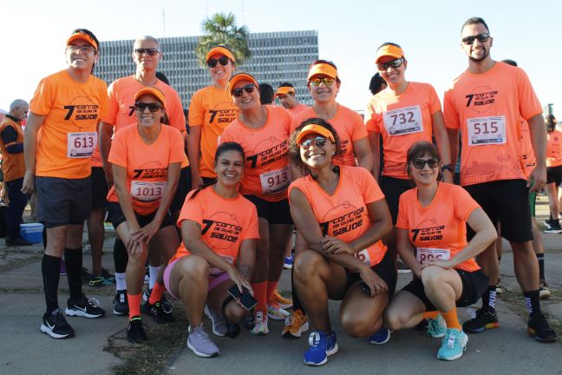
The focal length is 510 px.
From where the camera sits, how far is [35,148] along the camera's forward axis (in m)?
3.52

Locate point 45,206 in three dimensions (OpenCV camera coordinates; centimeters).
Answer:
(-161, 13, 350)

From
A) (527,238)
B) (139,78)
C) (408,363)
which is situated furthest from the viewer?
(139,78)

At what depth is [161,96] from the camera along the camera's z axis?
3621mm

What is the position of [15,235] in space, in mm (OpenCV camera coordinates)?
(-3765, 682, 7246)

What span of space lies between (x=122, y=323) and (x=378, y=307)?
70.7 inches

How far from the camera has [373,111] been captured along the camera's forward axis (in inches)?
159

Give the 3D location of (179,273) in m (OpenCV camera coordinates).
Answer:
(-0.63, 0.53, 3.18)

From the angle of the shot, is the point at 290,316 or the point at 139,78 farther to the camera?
the point at 139,78

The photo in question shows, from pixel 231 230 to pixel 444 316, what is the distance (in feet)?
4.71

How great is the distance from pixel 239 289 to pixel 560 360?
1.85 metres

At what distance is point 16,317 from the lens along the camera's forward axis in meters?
3.69

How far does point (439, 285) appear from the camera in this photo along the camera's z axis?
2.95m

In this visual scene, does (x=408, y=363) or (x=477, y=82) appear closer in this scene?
(x=408, y=363)

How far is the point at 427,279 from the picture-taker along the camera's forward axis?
9.76ft

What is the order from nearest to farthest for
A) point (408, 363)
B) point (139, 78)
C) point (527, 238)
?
point (408, 363) → point (527, 238) → point (139, 78)

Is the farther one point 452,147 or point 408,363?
point 452,147

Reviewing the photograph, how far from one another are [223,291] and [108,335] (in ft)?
2.60

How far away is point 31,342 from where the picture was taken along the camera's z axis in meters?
3.17

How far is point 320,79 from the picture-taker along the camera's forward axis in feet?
12.2

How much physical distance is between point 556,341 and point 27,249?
20.7 ft

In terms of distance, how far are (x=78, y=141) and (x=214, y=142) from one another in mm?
1138

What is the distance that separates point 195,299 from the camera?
10.2 feet
